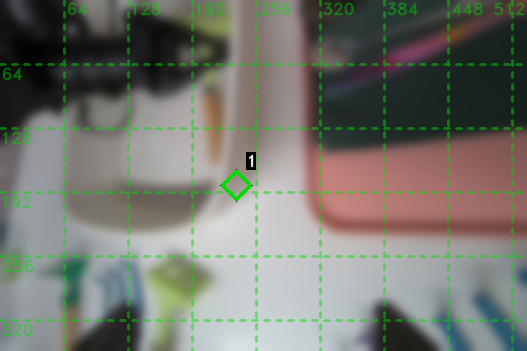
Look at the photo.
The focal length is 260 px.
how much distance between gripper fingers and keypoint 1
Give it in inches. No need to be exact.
7 in

